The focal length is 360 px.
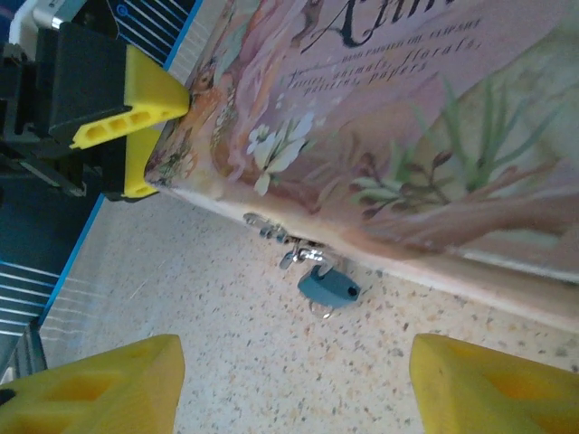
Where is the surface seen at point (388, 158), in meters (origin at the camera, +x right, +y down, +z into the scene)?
(0.025, -0.016, 0.089)

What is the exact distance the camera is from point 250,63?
0.167 m

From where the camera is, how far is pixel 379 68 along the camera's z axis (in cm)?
10.4

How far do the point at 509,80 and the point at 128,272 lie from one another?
402 millimetres

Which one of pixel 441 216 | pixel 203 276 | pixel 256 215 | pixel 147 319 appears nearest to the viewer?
pixel 441 216

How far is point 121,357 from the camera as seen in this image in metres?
0.077

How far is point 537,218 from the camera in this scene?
6.1cm

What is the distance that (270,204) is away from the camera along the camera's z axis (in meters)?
0.116

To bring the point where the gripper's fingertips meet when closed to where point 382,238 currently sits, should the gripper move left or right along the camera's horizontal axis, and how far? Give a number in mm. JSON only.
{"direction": "right", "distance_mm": 20}

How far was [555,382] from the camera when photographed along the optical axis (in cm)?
6.5

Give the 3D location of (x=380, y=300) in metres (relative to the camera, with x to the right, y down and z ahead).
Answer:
(0.043, 0.039, 0.171)

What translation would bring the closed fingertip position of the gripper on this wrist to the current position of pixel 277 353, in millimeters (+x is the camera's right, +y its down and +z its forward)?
(-9, 42, 110)

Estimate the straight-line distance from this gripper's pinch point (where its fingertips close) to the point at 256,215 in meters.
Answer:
0.049

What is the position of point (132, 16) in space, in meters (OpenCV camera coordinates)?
(-0.281, -0.362, 0.622)

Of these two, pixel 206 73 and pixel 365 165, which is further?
pixel 206 73

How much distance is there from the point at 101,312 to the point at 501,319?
0.404 metres

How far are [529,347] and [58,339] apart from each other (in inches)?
21.17

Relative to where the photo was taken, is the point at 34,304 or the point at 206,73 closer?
the point at 206,73

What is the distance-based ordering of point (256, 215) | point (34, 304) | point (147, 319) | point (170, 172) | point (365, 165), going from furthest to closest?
1. point (34, 304)
2. point (147, 319)
3. point (170, 172)
4. point (256, 215)
5. point (365, 165)

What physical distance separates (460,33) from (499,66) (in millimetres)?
17

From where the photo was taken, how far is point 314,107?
119 mm

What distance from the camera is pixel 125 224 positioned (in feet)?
1.497

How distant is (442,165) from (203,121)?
5.25 inches

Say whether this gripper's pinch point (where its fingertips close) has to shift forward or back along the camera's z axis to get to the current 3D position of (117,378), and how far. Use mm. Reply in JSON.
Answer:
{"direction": "back", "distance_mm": 24}

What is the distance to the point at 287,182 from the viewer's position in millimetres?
114

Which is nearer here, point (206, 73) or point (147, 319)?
point (206, 73)

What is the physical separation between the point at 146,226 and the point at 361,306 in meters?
0.307
